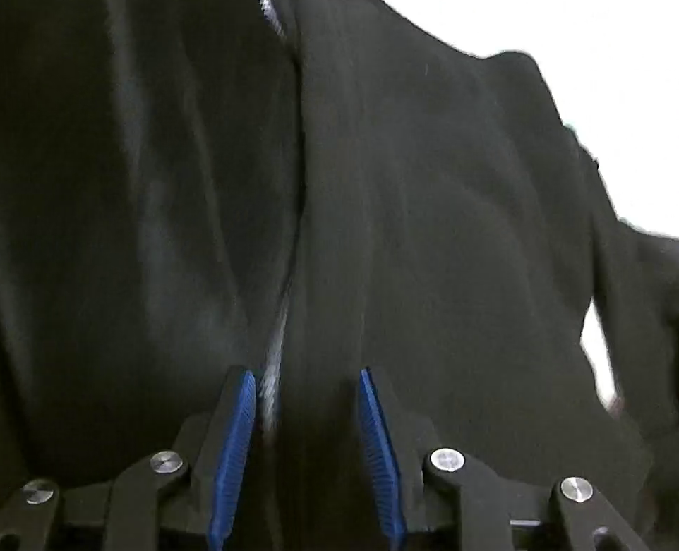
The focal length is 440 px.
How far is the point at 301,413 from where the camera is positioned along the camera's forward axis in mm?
124

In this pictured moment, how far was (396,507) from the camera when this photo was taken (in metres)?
0.07

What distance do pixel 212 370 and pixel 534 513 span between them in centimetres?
9.1

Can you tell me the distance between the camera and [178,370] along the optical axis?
0.372ft

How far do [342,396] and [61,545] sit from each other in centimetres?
8.8

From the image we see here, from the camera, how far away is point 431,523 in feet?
0.22

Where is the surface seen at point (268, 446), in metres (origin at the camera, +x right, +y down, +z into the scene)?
(-0.020, 0.050, 0.120)

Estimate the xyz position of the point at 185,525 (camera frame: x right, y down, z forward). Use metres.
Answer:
(-0.026, 0.043, 0.062)

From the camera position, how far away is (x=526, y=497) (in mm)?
74

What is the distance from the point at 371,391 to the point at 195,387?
0.05 meters

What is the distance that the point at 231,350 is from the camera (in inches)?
4.81

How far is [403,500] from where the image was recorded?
73 millimetres

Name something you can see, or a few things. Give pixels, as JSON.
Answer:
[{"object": "zipper", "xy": [277, 343]}, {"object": "black zip-up fleece jacket", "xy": [104, 195]}]

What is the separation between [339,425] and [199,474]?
58 mm

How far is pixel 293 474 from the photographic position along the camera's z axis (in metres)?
0.12
